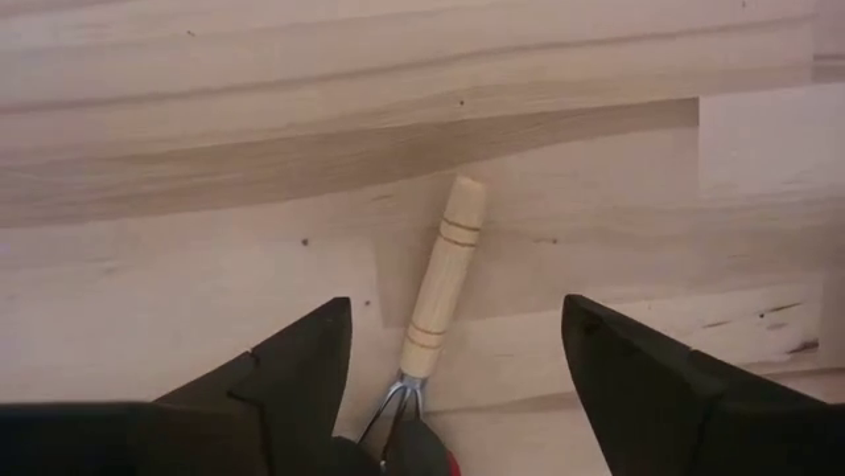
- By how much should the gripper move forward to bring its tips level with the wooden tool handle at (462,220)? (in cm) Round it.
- 8 cm
